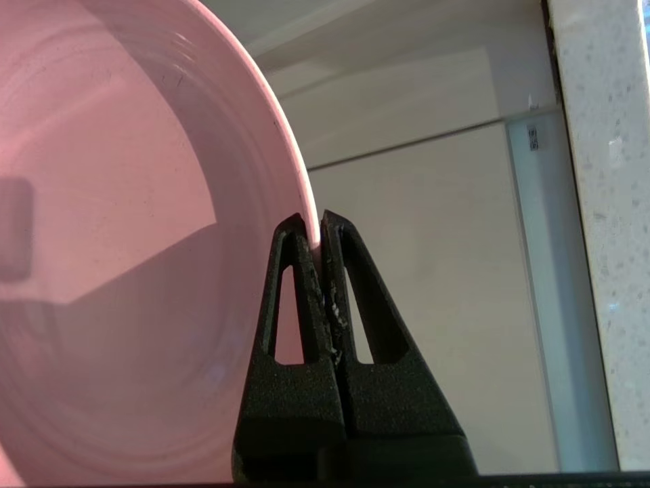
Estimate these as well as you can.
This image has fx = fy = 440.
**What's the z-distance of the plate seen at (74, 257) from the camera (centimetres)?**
Roughly 20.1 cm from the viewpoint.

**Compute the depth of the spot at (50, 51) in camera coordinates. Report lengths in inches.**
I'd estimate 7.0 in.

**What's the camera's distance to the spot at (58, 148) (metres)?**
About 0.194 m.

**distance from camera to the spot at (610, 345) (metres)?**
Roughly 0.281 m from the viewpoint.

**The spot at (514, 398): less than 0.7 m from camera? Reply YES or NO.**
YES.

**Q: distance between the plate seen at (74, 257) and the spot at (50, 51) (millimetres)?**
About 92 mm, straight-line.

